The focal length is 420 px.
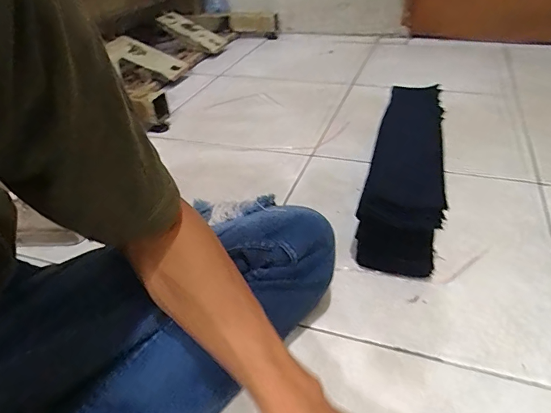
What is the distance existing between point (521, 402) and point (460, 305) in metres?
0.12

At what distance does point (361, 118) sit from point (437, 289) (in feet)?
1.66

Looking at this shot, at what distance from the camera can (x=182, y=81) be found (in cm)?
122.4

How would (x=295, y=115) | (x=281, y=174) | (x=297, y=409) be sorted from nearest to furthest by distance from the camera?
(x=297, y=409), (x=281, y=174), (x=295, y=115)

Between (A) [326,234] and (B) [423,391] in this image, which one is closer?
(B) [423,391]

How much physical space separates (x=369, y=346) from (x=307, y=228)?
0.489 ft

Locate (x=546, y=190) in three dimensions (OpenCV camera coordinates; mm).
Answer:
(437, -26, 670)

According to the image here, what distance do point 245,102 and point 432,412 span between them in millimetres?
892

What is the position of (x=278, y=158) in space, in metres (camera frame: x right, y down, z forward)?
(0.006, -0.094, 0.824)

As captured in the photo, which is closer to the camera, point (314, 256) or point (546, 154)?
point (314, 256)

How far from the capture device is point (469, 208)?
64.7cm

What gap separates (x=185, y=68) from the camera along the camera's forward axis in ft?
4.13

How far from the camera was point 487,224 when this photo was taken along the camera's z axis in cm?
61.5

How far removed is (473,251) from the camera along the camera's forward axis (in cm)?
56.2

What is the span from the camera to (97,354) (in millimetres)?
371

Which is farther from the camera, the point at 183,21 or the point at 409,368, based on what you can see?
the point at 183,21

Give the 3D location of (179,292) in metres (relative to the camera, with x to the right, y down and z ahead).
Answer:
(-0.082, 0.073, 0.356)

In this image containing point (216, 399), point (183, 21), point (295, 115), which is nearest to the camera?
point (216, 399)

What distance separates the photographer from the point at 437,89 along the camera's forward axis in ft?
2.62

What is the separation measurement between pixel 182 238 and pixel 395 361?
266mm

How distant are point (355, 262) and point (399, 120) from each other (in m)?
0.39

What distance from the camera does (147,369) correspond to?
378 mm

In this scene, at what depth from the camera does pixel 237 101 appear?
111.1cm
